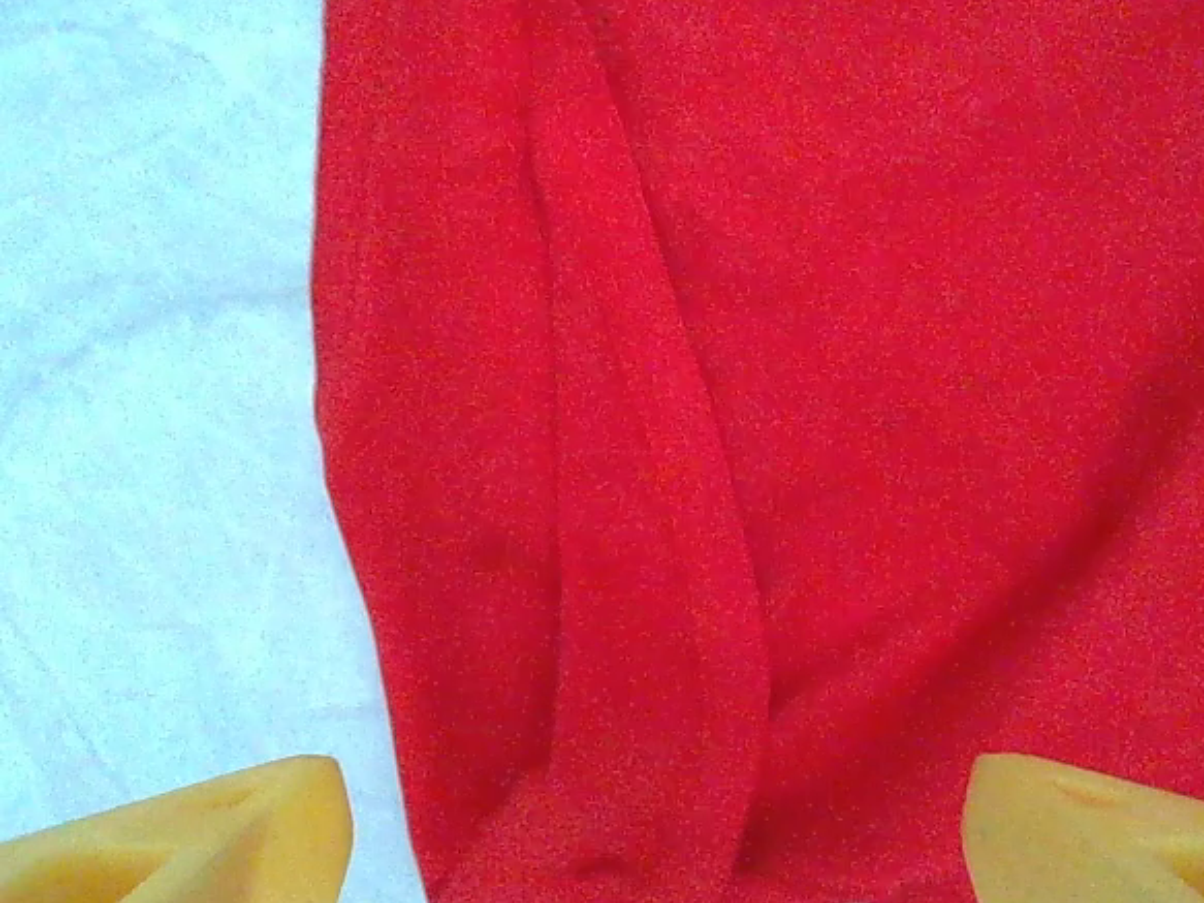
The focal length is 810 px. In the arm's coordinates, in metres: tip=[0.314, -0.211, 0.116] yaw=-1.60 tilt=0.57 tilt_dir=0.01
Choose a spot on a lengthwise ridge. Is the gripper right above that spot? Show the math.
Lengthwise ridge: at (661, 614)
Spot straight below the gripper: (664, 693)
Gap right in the picture ≈ -0.001 m
Gap up in the picture ≈ 0.018 m
Picture right, in the arm's axes = (cos(yaw), sin(yaw)) = (cos(-1.60), sin(-1.60)) = (-0.029, -1.000)
Picture up, in the arm's axes = (-sin(yaw), cos(yaw)) = (1.000, -0.029)
Move = gap right * picture right + gap up * picture up = -0.001 * (-0.029, -1.000) + 0.018 * (1.000, -0.029) = (0.018, 0.000) m
Target = tip + move = (0.314, -0.211) + (0.018, 0.000) = (0.332, -0.211) m
Length of the move = sqrt(0.018^2 + 0.000^2) = 0.018 m
Lined up (within 0.02 m)? 0.018 < 0.02, so yes
